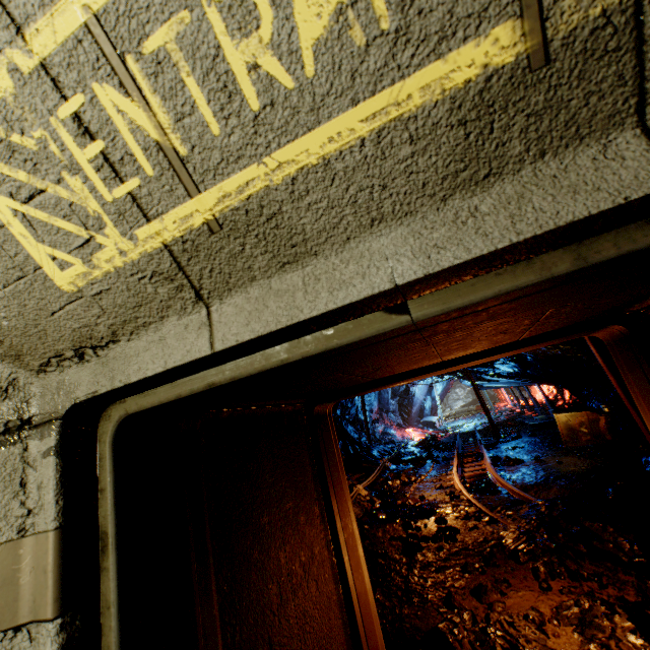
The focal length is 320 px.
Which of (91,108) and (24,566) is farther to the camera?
(24,566)

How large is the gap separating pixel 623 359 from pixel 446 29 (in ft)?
7.05

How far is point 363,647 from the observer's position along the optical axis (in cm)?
189

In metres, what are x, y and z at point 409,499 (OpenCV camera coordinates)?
(2.03, 4.16, 7.76)

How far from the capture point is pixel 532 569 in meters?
3.63

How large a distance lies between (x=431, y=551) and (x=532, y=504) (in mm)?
2055

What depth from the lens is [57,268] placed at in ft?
2.52

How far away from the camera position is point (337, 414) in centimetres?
1409

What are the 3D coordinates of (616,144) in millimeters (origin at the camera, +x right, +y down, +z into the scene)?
(457, -282, 509)

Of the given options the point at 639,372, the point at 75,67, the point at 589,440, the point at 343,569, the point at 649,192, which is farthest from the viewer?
the point at 589,440

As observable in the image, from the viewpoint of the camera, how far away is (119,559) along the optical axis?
0.88 meters

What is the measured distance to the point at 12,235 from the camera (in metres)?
0.74

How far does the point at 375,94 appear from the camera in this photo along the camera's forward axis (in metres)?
0.53

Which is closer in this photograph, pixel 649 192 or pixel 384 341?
pixel 649 192

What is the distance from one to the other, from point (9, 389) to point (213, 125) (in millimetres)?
962

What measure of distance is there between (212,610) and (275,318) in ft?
3.56

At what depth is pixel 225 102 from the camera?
559 millimetres

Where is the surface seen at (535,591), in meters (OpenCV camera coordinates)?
(2.20, 2.79, 3.40)

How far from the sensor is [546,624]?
294cm

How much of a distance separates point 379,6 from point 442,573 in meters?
5.37

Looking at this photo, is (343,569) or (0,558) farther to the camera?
(343,569)

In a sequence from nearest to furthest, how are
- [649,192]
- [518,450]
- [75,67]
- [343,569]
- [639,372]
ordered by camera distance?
[649,192] < [75,67] < [639,372] < [343,569] < [518,450]

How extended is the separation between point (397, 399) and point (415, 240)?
80.2 feet
